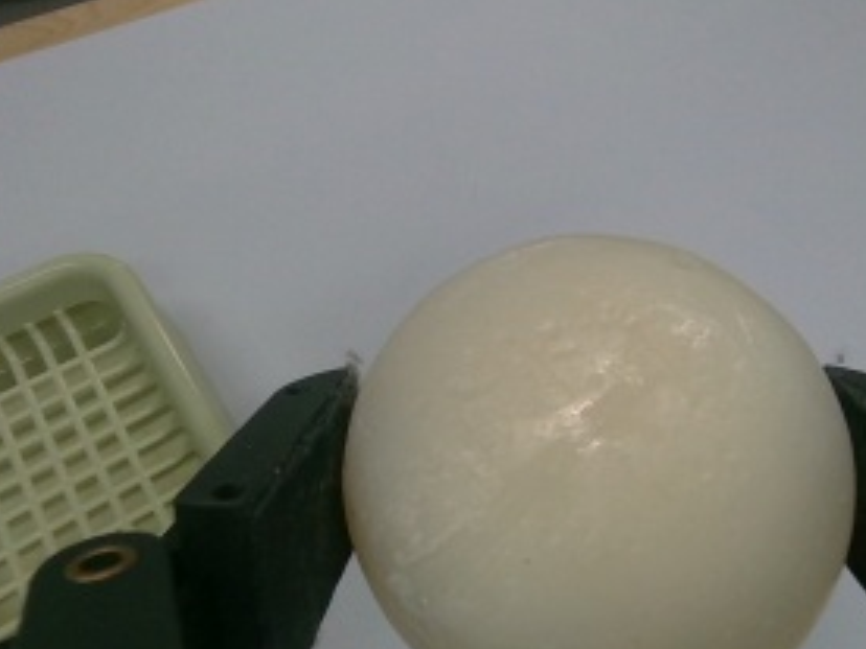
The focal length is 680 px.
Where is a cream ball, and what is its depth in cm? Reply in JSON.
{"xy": [597, 478], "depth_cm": 7.4}
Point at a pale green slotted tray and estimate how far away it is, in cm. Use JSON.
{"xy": [39, 418], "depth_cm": 19.4}
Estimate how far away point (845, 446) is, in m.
0.08
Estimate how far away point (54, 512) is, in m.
0.18
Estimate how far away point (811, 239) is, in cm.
25.9
